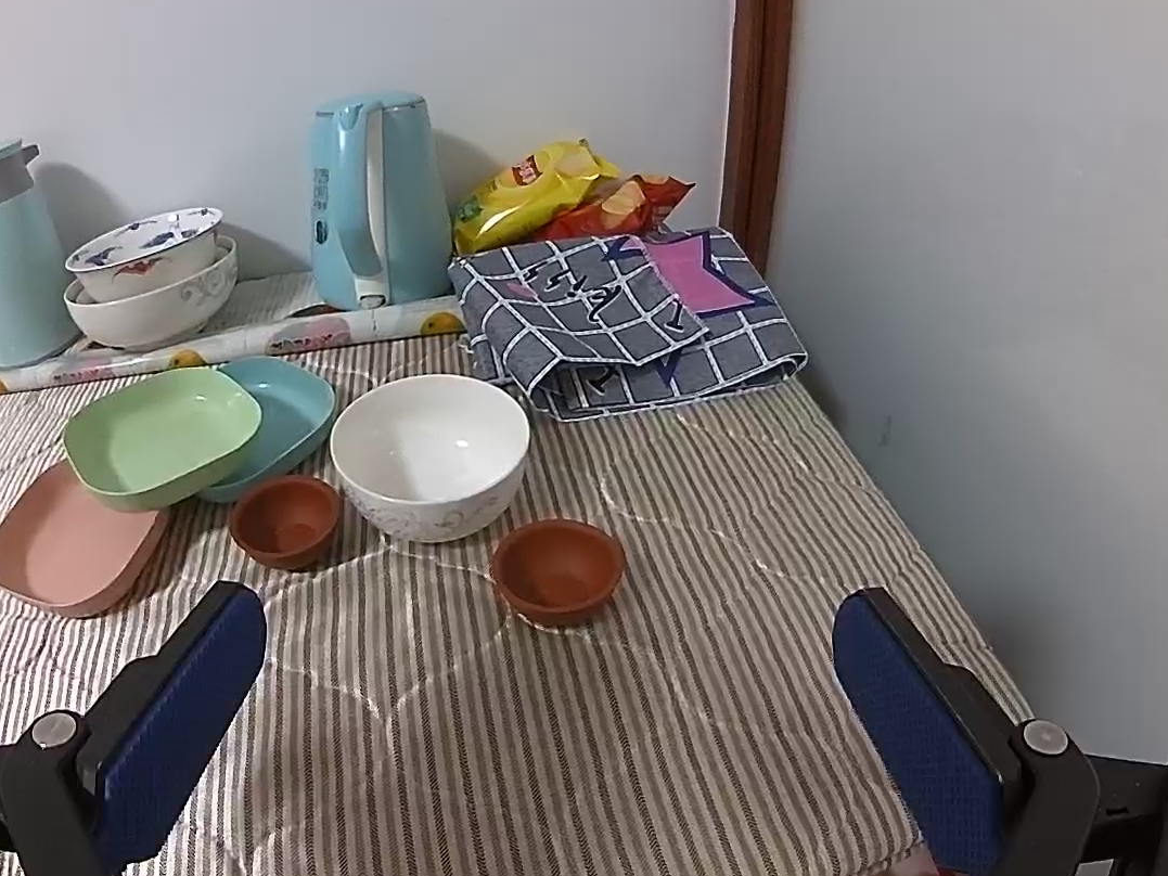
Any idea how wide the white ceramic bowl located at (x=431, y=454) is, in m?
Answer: Approximately 0.119 m.
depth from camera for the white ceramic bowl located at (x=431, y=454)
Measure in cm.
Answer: Approximately 44.3 cm.
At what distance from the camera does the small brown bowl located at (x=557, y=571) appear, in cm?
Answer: Approximately 37.8 cm.
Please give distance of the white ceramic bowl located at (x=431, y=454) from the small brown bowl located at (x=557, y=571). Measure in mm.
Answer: Approximately 124 mm.
